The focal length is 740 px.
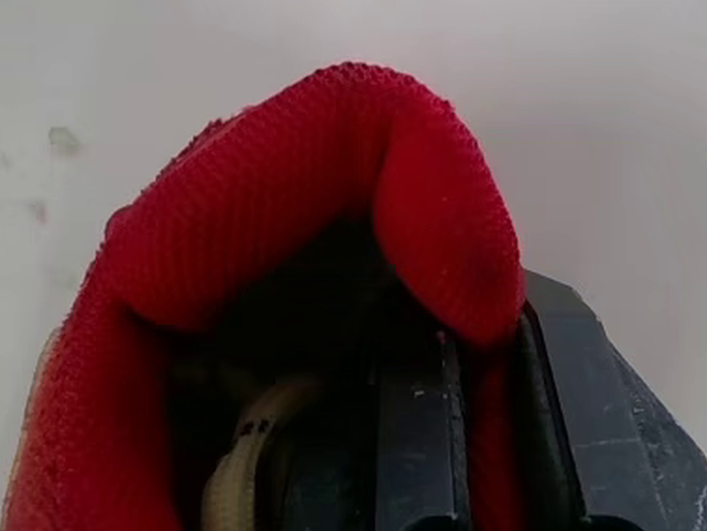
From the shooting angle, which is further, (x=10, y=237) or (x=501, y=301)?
(x=10, y=237)

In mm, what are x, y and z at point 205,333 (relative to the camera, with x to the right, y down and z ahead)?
(-16, 7, 81)

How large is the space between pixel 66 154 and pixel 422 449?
77mm

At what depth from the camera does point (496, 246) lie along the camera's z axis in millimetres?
69

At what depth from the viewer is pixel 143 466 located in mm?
70

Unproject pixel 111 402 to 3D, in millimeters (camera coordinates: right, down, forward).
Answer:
(-22, 13, 71)

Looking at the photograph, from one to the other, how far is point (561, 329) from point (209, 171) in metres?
0.037

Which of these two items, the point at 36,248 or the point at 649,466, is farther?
the point at 36,248

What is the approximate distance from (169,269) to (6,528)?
2.8 centimetres

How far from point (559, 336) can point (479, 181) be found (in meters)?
0.017

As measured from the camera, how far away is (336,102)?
70 millimetres

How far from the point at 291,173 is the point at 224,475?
0.030 metres

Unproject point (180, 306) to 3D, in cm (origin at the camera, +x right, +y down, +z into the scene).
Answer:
(-1.7, 0.4, 7.5)

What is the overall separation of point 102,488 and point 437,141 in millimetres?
43

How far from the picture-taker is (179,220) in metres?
0.071

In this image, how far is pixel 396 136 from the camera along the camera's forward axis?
0.228 feet

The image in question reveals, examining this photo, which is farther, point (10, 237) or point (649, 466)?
point (10, 237)

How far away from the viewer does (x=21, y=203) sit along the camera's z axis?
0.111 metres

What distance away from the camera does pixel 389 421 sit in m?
0.065

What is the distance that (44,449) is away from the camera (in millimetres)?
69

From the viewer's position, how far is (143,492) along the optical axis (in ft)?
0.225
